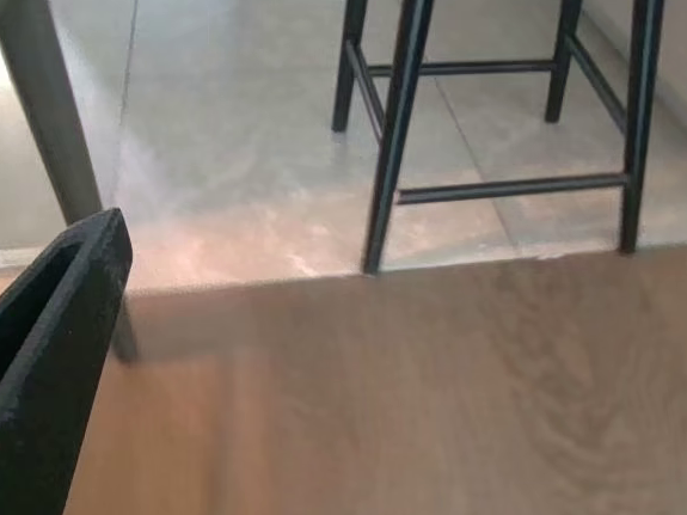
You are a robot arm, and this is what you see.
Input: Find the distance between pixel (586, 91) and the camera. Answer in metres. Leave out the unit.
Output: 1.504
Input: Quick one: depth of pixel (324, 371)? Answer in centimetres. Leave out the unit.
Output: 99.1
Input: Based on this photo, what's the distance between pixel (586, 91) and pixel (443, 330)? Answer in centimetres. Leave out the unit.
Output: 71.5
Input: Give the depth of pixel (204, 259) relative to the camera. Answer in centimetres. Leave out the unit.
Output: 113.8
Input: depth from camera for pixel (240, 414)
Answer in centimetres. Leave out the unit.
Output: 94.1
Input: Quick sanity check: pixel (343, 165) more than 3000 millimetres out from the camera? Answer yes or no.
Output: no
